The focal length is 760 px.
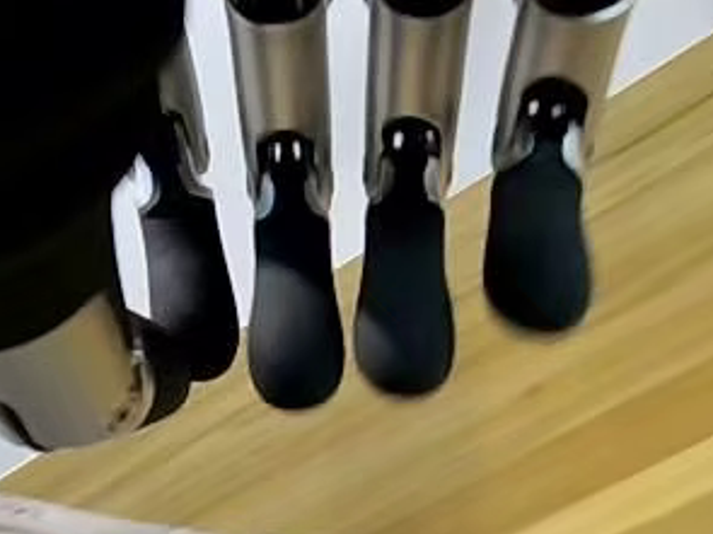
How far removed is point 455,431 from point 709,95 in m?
0.096

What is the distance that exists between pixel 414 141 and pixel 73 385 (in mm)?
67

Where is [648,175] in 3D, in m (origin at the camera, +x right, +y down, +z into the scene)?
(0.067, -0.021, 0.191)

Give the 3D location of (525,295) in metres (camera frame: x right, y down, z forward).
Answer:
(0.024, 0.004, 0.114)

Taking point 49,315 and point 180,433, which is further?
point 180,433

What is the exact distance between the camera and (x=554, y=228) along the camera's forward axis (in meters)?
0.117

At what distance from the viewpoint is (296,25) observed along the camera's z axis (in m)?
0.118

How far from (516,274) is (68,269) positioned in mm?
65

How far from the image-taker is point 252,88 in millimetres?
126

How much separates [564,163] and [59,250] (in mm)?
79

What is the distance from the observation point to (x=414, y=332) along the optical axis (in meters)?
0.122

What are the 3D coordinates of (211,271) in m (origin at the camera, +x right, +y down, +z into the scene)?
(-0.026, 0.001, 0.132)

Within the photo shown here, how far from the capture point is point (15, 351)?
0.085 meters

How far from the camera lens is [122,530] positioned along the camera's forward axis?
118 mm

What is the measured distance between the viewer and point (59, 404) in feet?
0.327

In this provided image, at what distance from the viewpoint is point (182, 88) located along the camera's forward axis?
5.48 inches

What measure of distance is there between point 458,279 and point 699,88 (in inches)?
2.67

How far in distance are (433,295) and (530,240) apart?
1.8 cm

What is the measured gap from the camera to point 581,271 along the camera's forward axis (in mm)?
116
